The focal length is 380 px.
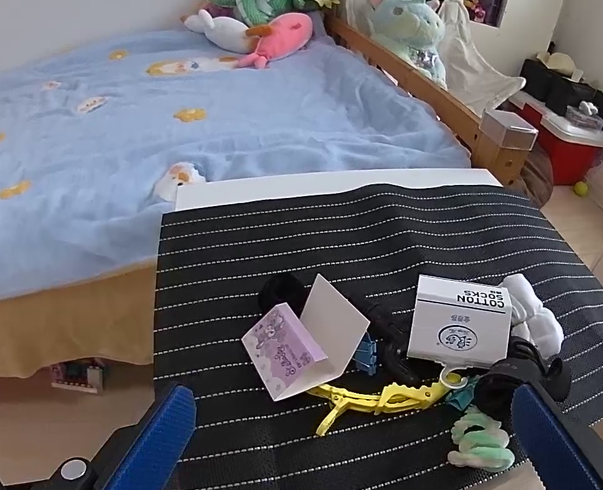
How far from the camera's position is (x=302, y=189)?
0.403m

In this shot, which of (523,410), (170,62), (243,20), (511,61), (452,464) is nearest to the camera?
(523,410)

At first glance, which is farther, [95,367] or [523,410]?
[95,367]

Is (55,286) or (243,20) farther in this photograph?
(243,20)

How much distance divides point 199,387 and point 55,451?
2.154 ft

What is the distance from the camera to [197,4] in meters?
1.196

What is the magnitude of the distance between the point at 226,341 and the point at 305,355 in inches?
2.75

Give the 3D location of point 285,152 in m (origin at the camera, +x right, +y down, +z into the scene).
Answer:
(-0.024, -0.132, 0.535)

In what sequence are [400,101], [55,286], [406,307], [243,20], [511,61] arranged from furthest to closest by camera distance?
[511,61], [243,20], [400,101], [55,286], [406,307]

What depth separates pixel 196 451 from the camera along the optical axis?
0.200 meters

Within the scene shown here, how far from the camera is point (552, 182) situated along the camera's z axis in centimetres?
126.4

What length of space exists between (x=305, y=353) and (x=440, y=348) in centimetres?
8.4

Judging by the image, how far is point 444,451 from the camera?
200 mm

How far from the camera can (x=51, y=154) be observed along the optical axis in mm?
602

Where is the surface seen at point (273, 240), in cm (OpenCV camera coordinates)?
(-2.5, -0.4, 33.8)

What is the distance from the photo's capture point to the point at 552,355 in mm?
228

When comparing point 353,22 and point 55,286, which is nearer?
point 55,286

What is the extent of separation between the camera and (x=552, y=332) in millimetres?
232

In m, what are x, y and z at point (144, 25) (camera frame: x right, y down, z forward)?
(-0.620, -0.836, 1.196)

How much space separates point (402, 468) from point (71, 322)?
1.687 feet

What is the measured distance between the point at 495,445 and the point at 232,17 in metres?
1.358

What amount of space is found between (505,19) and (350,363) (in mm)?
1637

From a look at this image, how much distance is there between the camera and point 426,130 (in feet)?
1.877
